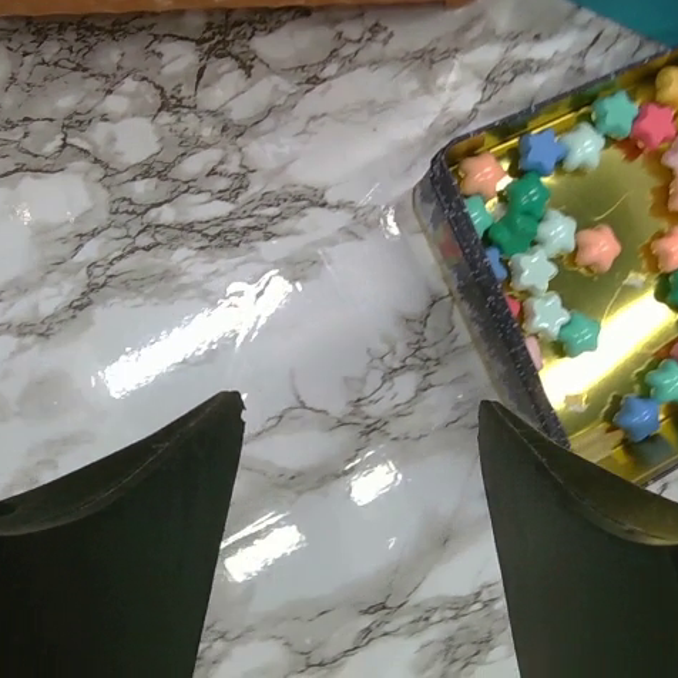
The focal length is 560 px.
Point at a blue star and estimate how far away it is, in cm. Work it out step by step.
Location: (543, 151)
Endpoints: (520, 151), (566, 151)
Size in the image = 566 - 520 = 46 px
Real size ≈ 2.2 cm
Distance = focal length × real size / size in the image = 560 × 2.2 / 46 = 26.8 cm
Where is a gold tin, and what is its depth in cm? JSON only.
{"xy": [623, 194], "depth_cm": 29.2}
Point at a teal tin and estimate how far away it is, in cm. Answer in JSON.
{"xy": [670, 19], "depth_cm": 28.0}
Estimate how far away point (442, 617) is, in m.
0.286
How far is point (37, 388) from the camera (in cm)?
25.6
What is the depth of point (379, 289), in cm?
27.9
